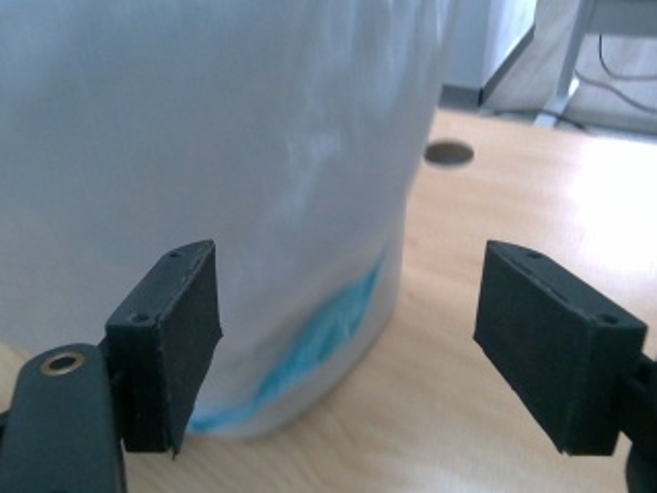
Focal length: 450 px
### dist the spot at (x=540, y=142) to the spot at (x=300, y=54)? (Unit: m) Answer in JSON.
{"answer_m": 0.399}

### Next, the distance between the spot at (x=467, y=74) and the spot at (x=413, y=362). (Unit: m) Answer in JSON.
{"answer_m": 1.733}

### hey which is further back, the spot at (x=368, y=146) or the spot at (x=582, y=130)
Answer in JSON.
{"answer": "spot at (x=582, y=130)"}

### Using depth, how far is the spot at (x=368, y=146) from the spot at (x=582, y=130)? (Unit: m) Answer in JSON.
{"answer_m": 1.763}

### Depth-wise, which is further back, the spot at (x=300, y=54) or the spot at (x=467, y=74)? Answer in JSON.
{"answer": "spot at (x=467, y=74)"}

